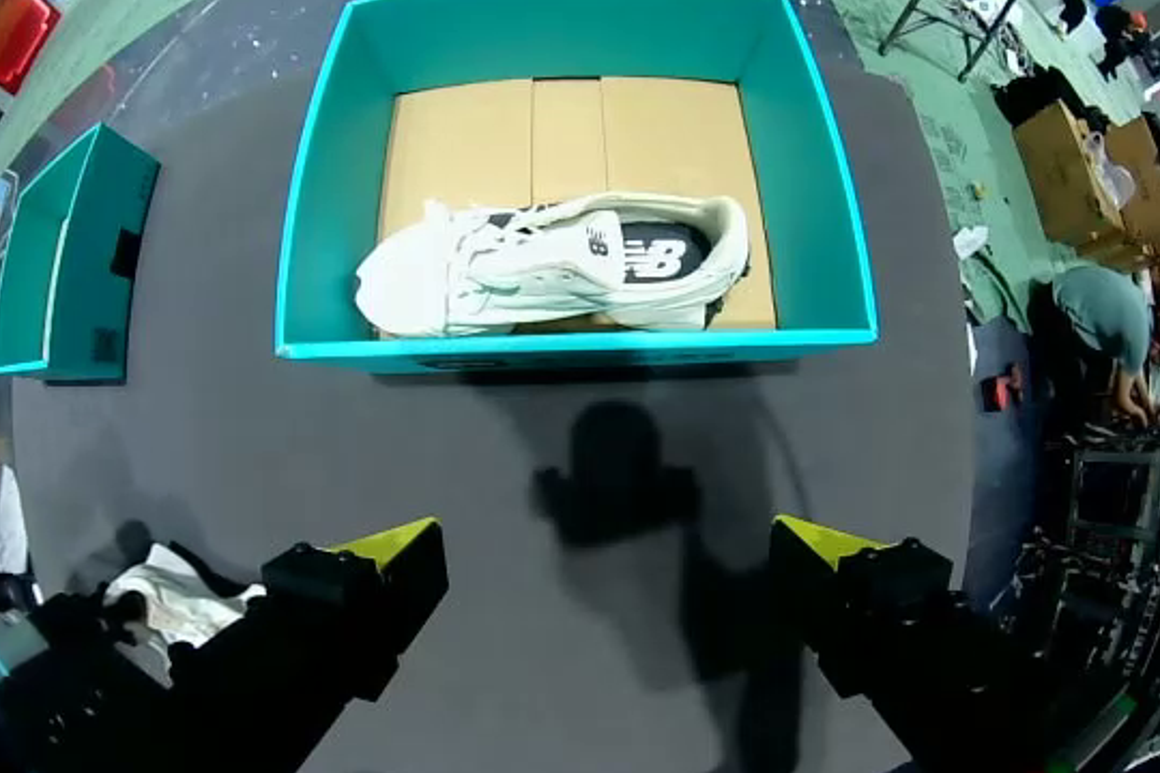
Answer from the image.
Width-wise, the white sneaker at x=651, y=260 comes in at 7.2 cm.
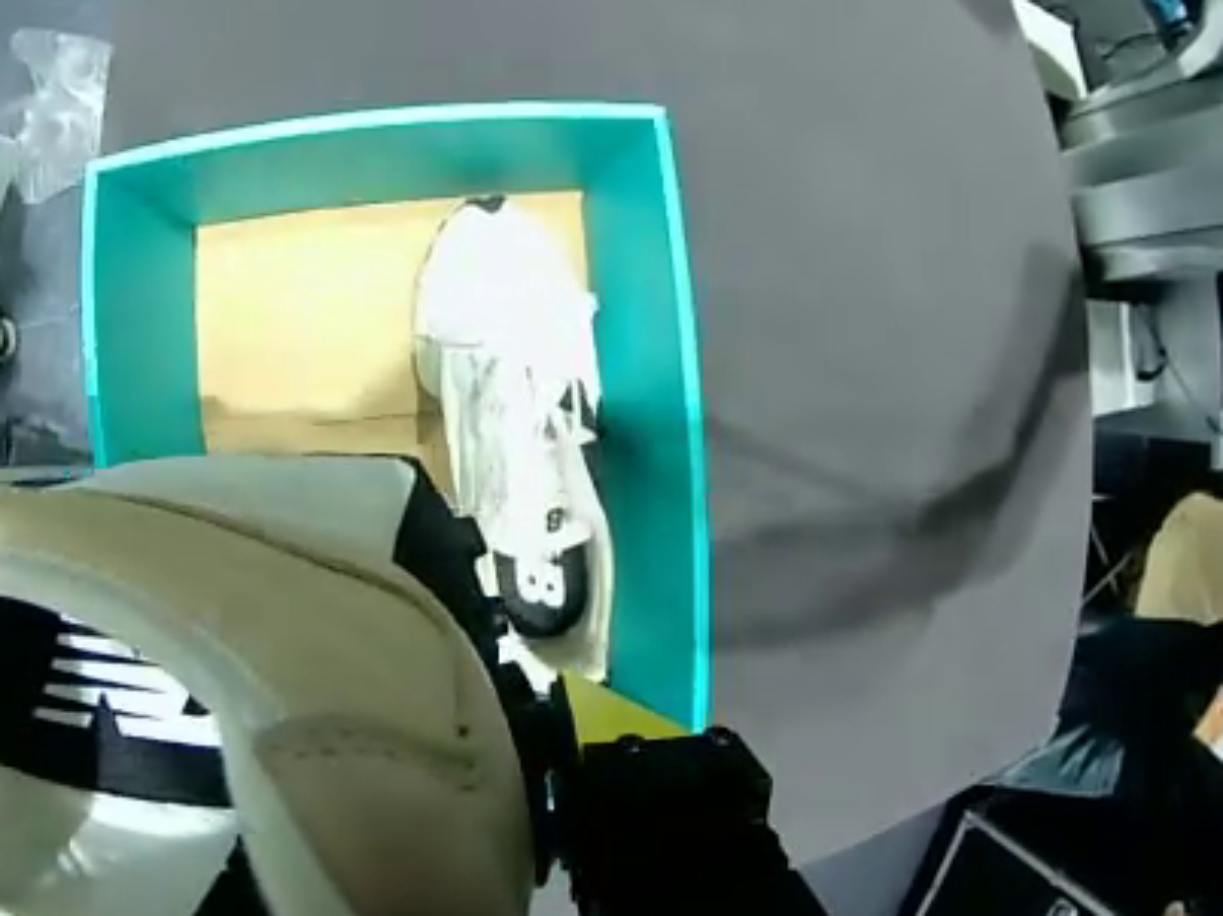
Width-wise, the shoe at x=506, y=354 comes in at 8.0 cm.
